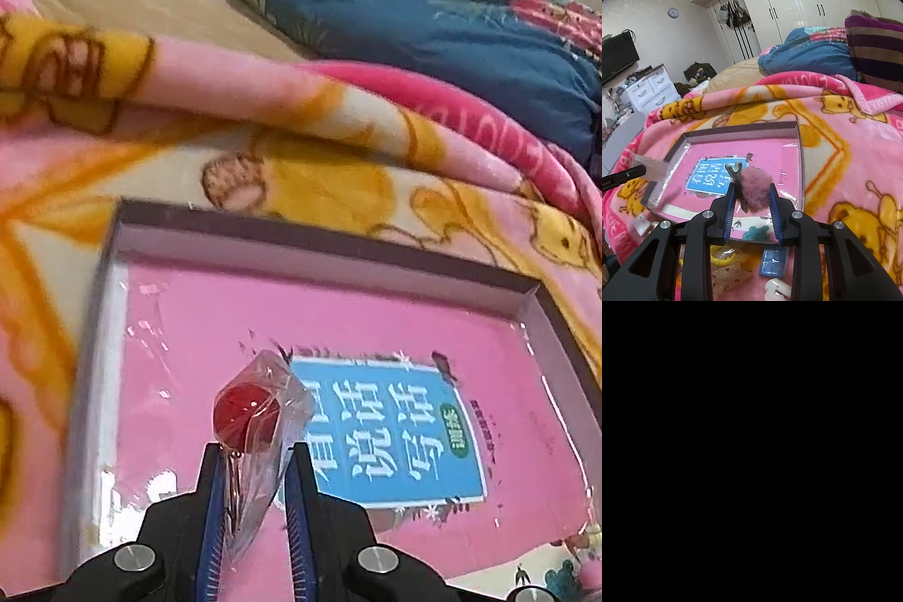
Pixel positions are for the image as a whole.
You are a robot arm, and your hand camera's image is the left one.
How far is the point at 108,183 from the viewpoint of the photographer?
0.316 meters

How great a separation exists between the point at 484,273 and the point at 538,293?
0.177 feet

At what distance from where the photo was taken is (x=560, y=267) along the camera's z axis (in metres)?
0.450

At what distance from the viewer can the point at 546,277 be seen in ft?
1.415

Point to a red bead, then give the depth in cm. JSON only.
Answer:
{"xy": [251, 410], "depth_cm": 11.6}

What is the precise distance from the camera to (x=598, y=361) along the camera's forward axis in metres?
0.383

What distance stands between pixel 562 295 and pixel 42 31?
1.551ft

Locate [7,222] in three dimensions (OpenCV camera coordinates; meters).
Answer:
(-0.170, -0.049, 0.262)

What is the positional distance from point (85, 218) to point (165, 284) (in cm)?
6.9

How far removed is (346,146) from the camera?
1.436ft

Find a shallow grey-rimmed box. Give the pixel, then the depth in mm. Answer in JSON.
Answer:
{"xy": [322, 236], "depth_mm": 300}

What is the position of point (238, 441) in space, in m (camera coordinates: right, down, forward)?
(-0.014, 0.032, 0.115)

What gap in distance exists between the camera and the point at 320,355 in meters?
0.278

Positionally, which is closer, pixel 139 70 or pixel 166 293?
pixel 166 293

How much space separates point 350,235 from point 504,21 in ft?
1.484

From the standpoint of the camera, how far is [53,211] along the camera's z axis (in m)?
0.280

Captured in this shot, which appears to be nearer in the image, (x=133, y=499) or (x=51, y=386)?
(x=133, y=499)

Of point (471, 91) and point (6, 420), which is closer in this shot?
point (6, 420)

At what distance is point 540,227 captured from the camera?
0.476m
